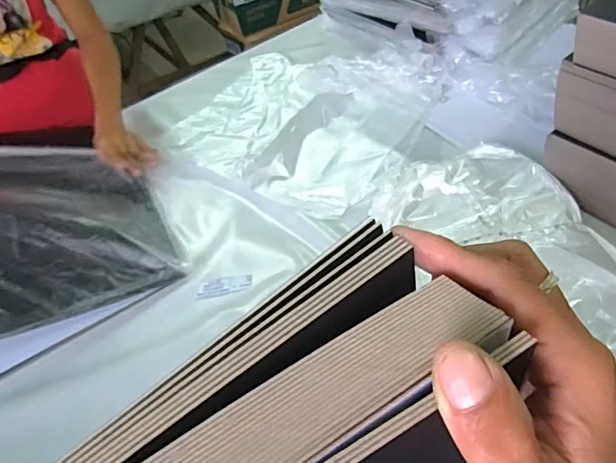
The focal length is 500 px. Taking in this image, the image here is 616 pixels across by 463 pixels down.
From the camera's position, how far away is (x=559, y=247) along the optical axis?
0.660 metres

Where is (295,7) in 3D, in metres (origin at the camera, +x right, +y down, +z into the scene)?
(-0.053, -1.019, 2.223)

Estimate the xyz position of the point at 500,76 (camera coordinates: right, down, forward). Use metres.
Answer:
(0.389, -0.315, 0.937)

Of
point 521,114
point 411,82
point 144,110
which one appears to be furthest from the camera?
point 144,110

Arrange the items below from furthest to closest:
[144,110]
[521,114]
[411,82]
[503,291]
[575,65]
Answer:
[144,110] → [411,82] → [521,114] → [575,65] → [503,291]

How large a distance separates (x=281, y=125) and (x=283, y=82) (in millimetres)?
171

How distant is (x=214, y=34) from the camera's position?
8.396 ft

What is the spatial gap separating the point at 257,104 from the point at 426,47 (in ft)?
1.291

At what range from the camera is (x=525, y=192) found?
2.439ft

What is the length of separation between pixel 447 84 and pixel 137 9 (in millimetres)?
1757

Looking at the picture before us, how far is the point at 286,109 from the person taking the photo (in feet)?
3.586

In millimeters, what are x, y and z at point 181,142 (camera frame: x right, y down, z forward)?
(-240, -183, 1048)

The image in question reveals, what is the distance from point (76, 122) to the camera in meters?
1.179

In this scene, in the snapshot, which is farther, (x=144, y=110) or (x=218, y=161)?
(x=144, y=110)

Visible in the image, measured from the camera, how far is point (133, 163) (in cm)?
100.3

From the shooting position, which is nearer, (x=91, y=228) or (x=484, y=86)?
(x=91, y=228)

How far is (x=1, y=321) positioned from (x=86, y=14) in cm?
64.4

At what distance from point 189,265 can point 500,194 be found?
0.504 meters

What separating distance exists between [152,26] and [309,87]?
1673 mm

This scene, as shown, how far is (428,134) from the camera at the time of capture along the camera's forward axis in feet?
3.126

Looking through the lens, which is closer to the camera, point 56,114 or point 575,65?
point 575,65

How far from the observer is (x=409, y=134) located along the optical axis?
95.6 cm

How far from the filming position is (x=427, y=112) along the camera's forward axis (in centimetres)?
99.1
